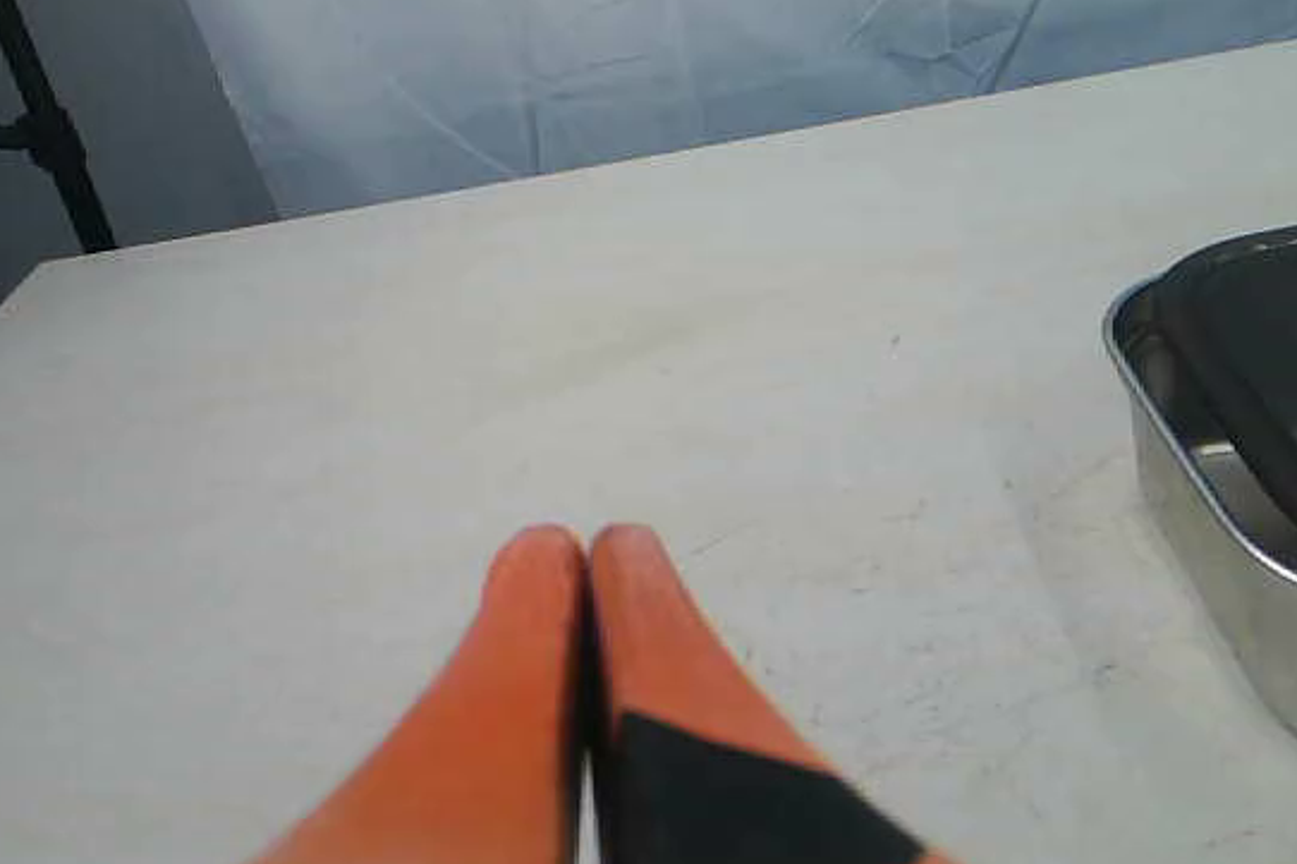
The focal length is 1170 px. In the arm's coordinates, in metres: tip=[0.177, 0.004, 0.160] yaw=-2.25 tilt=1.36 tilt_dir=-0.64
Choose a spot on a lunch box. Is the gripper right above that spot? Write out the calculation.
Lunch box: pixel (1245, 551)
Spot straight below the gripper: below the image
Gap right in the image ~ 0.135 m
Gap up in the image ~ 0.121 m
Image right, in the arm's axes = (cos(yaw), sin(yaw)) = (cos(-2.25), sin(-2.25)) = (-0.628, -0.778)
Image up, in the arm's axes = (-sin(yaw), cos(yaw)) = (0.778, -0.628)
Move = gap right * image right + gap up * image up = 0.135 * (-0.628, -0.778) + 0.121 * (0.778, -0.628) = (0.009, -0.181) m
New position = tip + move = (0.177, 0.004) + (0.009, -0.181) = (0.186, -0.177) m
Distance to move = sqrt(0.009**2 + (-0.181)**2) = 0.181 m
Lined up (within 0.02 m)? 0.181 >= 0.02, so no
